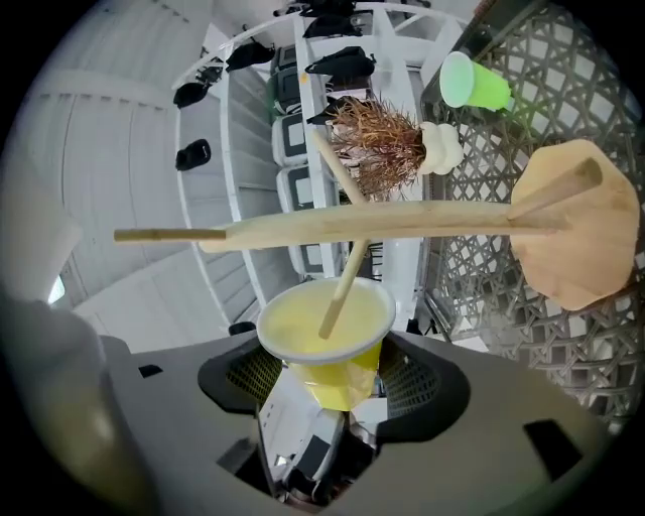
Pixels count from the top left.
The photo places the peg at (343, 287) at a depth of 8.4 centimetres.
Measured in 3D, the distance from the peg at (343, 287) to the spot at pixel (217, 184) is 134.7 centimetres.
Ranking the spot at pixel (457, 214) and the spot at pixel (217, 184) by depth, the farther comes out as the spot at pixel (217, 184).
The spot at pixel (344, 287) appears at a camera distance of 8.4 centimetres.
